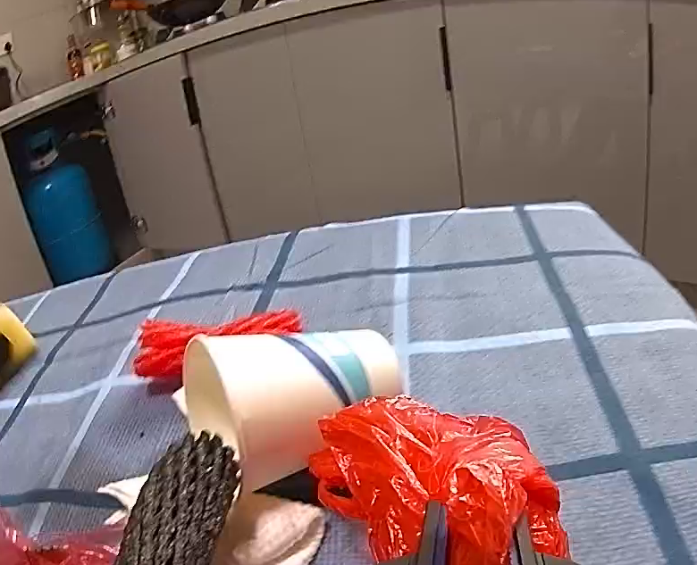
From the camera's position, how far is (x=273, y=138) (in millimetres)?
1507

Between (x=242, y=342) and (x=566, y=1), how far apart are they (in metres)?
1.04

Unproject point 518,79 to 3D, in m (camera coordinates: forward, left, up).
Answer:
(1.085, -0.337, 0.444)

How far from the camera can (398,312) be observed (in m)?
0.37

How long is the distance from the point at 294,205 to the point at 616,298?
1317 millimetres

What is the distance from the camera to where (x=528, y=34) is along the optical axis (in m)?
1.03

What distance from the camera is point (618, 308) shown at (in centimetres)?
31.8

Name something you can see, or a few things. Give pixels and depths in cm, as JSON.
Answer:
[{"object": "crumpled red plastic bag", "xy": [440, 466], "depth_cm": 12.4}]

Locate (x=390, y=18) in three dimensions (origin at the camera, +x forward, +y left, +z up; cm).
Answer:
(116.9, -6.5, 61.2)

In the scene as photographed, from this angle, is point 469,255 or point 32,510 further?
point 469,255

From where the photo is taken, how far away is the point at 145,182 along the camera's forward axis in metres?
1.88

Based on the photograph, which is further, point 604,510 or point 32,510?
point 32,510

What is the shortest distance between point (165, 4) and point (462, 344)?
1.84 metres

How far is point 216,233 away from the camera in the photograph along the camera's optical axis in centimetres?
181.1

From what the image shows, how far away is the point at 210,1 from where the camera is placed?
1721mm

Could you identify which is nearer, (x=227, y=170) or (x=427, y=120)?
(x=427, y=120)

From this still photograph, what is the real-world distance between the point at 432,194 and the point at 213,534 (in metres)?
1.23

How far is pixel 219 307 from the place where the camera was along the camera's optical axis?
0.43m
